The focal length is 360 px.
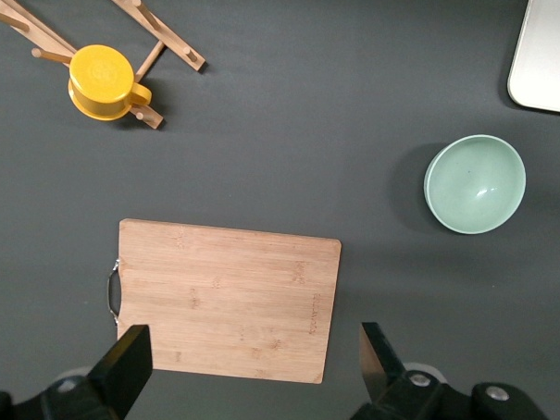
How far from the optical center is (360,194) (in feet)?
1.764

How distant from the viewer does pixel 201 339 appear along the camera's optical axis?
0.564 m

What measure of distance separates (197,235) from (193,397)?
0.924 ft

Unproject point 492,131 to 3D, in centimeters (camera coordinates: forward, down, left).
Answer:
(52.4, -11.5, -31.3)

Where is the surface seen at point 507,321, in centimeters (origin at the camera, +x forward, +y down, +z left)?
(57.6, 18.1, -36.9)

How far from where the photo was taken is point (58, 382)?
0.104 m

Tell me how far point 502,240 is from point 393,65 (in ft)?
1.038

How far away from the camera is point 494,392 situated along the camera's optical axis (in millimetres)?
96

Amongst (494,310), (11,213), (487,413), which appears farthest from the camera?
(494,310)

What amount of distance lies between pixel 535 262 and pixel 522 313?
8.6 centimetres

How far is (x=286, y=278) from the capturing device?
545 millimetres

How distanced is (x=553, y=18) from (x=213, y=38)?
471mm

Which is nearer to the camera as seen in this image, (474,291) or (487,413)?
(487,413)

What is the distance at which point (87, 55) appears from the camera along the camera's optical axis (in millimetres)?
397

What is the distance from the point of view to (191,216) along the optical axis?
0.540 meters

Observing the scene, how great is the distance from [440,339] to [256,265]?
1.060 ft

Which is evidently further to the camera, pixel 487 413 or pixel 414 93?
pixel 414 93

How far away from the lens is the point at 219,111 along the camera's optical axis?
51.5 centimetres

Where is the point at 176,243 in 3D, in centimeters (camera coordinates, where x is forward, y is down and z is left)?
(53.6, 5.1, 15.5)

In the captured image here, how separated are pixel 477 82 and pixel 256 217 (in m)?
0.374

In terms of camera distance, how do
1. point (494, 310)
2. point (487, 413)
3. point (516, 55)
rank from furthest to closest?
point (494, 310) > point (516, 55) > point (487, 413)

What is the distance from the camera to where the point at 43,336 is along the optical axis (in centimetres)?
57.2

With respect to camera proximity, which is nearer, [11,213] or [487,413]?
[487,413]
